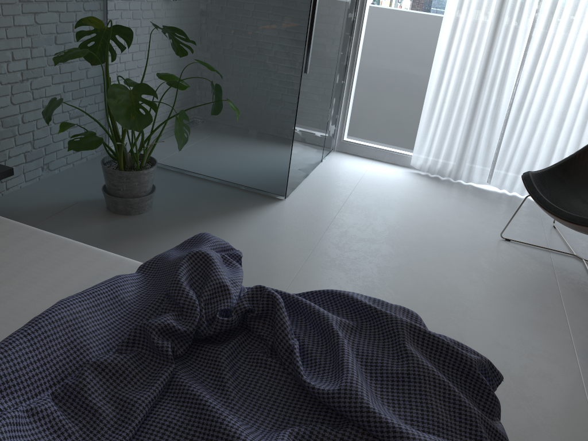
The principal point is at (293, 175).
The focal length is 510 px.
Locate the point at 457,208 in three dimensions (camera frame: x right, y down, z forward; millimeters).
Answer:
(1143, 234, 3547)

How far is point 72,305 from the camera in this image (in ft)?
3.92

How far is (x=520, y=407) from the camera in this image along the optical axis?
6.19 ft

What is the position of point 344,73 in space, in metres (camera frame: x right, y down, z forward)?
(0.41, -0.82, 4.09)

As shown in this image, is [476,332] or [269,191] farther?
[269,191]

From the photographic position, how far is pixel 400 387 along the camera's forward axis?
1.10 metres

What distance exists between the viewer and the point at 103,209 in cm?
290

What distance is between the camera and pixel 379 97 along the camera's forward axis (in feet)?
13.7

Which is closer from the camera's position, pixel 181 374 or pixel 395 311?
pixel 181 374

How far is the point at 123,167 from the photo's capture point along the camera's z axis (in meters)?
2.84

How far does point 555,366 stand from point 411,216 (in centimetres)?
136

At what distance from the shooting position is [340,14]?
140 inches

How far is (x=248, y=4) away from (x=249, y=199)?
1194 millimetres

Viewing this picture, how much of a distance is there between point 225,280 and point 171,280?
136mm

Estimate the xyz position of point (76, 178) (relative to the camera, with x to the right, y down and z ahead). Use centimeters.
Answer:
(-139, 2, 324)

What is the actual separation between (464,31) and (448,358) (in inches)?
119

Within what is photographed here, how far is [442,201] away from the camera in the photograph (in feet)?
11.9

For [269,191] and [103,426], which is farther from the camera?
[269,191]

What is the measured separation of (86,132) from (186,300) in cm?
186

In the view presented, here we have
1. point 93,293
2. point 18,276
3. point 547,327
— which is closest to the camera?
point 93,293

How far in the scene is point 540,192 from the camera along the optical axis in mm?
2900

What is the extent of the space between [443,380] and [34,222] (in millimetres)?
2317

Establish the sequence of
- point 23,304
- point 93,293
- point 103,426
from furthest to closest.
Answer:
point 23,304 > point 93,293 > point 103,426
